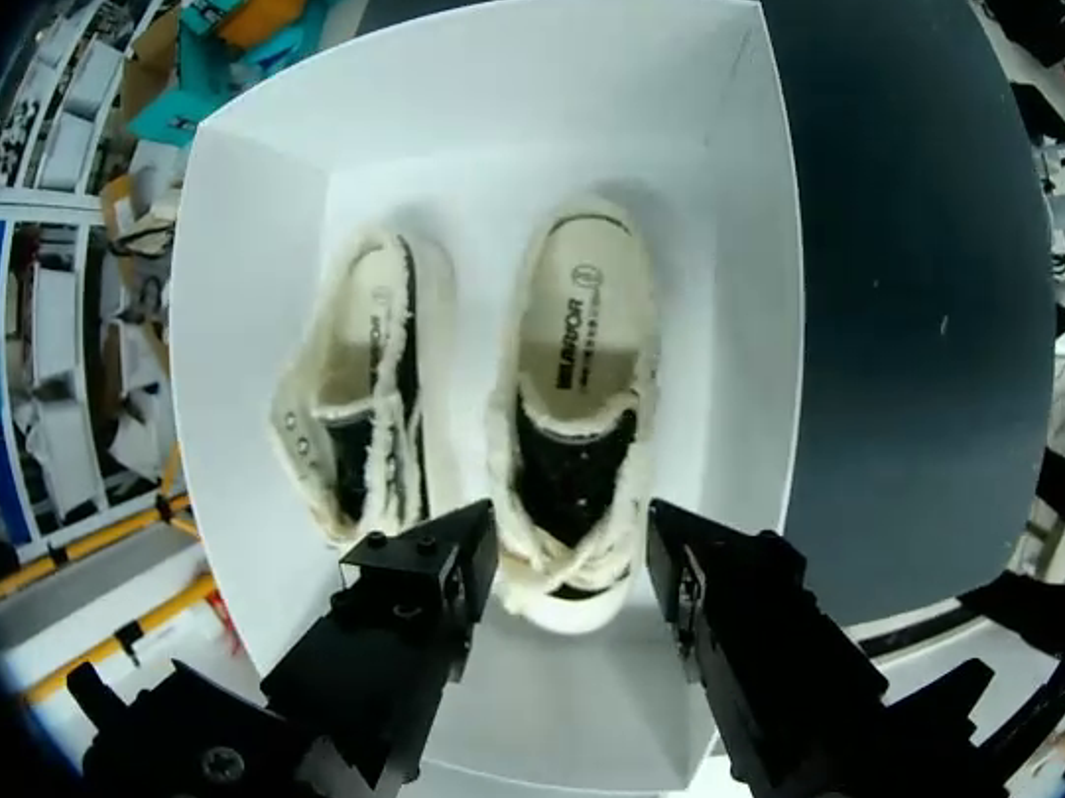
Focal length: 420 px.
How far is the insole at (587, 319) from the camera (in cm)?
23.4
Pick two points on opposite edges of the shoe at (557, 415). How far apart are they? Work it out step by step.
Real size ≈ 7.1 cm
Endpoints: (491, 411), (652, 421)
Apparent size = √((652 - 491)² + (421 - 411)²) = 161 px
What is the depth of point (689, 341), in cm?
24.8
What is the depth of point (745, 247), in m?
0.173
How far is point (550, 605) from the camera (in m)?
0.213
